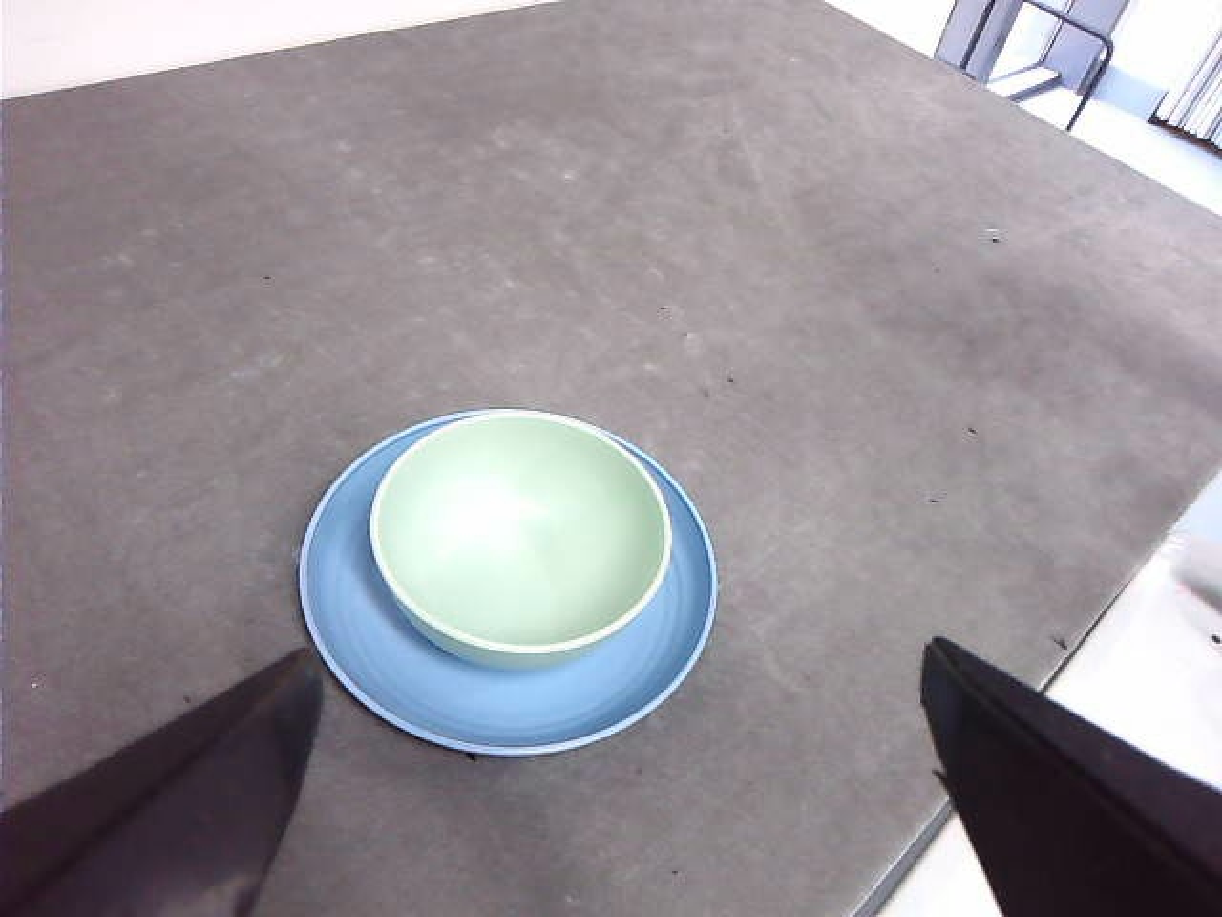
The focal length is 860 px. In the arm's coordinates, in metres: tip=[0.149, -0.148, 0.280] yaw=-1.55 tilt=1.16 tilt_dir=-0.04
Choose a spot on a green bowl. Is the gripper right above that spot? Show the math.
Green bowl: pixel (520, 535)
Spot straight below the gripper: below the picture
Offset right in the picture ≈ -0.024 m
Offset up in the picture ≈ 0.235 m
Picture right, in the arm's axes = (cos(yaw), sin(yaw)) = (cos(-1.55), sin(-1.55)) = (0.021, -1.000)
Picture up, in the arm's axes = (-sin(yaw), cos(yaw)) = (1.000, 0.021)
Move = offset right · picture right + offset up · picture up = -0.024 · (0.021, -1.000) + 0.235 · (1.000, 0.021) = (0.234, 0.029) m
Target = tip + move = (0.149, -0.148) + (0.234, 0.029) = (0.383, -0.119) m
Distance to move = √(0.234² + 0.029²) = 0.236 m
Lined up (within 0.02 m)? 0.236 ≥ 0.02, so no
